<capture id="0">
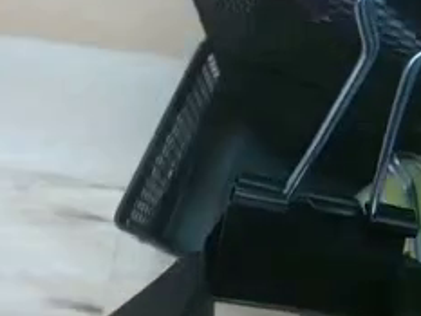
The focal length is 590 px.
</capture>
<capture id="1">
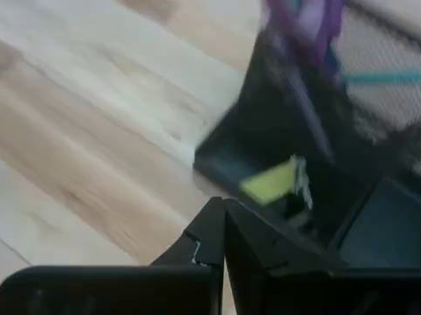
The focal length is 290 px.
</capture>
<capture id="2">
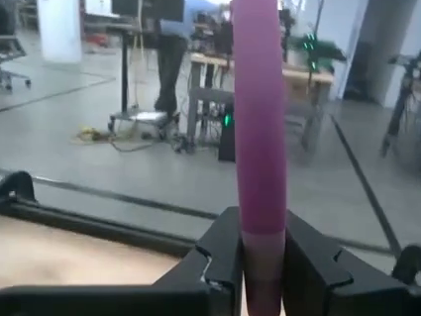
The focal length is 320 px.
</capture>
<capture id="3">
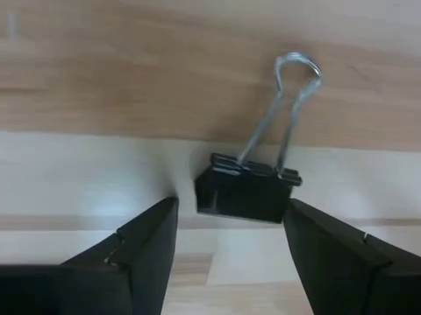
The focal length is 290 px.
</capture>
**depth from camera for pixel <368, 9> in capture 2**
Approx. 3246 millimeters

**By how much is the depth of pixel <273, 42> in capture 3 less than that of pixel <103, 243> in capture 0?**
98 millimeters

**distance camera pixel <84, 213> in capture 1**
Approx. 209 millimeters

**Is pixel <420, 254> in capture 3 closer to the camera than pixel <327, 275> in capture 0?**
No

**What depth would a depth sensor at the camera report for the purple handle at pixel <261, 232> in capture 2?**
Approx. 77 millimeters

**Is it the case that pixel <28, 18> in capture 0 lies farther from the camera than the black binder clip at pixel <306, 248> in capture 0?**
Yes

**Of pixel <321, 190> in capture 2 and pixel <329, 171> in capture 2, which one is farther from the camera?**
Pixel <329, 171> in capture 2

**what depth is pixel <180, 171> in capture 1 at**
Approx. 224 millimeters

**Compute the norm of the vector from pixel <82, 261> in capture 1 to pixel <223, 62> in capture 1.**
Approx. 199 millimeters

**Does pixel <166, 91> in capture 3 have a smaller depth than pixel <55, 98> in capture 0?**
Yes

